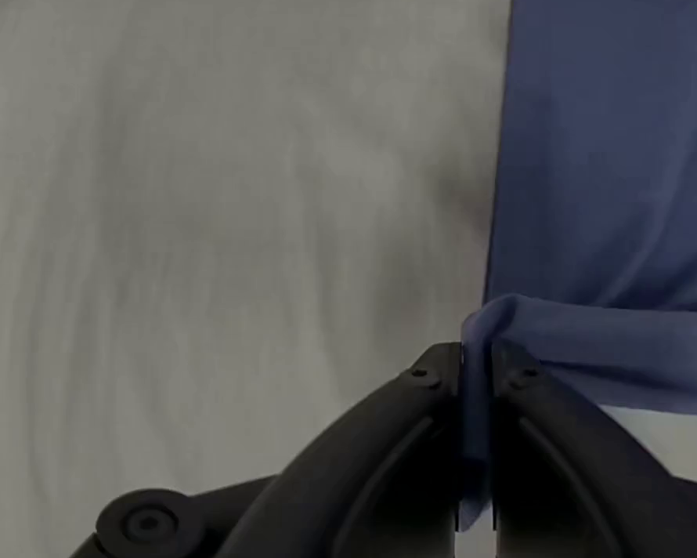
Please tell me whether the spot at (x=204, y=12) or the spot at (x=262, y=252) is farther from the camera.

The spot at (x=204, y=12)

Please tell me whether the spot at (x=636, y=493) or the spot at (x=373, y=92) is farther from the camera.

The spot at (x=373, y=92)

Please tell me whether the spot at (x=308, y=422) or the spot at (x=329, y=81) is farther from the camera.

The spot at (x=329, y=81)

Judge whether the spot at (x=301, y=325) lies more than 10 cm away from the camera. (yes/no)

Yes

